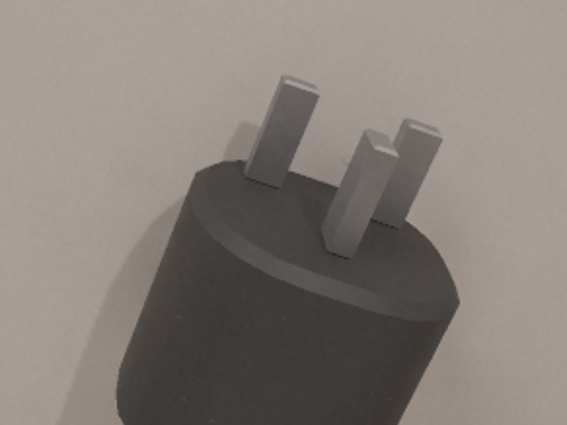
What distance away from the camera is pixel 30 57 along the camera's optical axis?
157mm

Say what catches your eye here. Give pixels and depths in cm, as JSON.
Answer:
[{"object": "charger", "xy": [289, 320], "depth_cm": 13.4}]

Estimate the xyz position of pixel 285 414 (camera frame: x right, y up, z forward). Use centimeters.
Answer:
(0.0, -2.9, 14.0)

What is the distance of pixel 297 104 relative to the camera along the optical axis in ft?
0.493

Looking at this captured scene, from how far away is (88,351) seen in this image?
182mm

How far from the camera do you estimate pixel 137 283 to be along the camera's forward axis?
0.581 ft

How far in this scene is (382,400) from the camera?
14.3 centimetres

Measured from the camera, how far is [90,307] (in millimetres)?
178

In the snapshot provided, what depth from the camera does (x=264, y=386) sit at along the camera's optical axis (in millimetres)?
138

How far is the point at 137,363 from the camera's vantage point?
149 millimetres
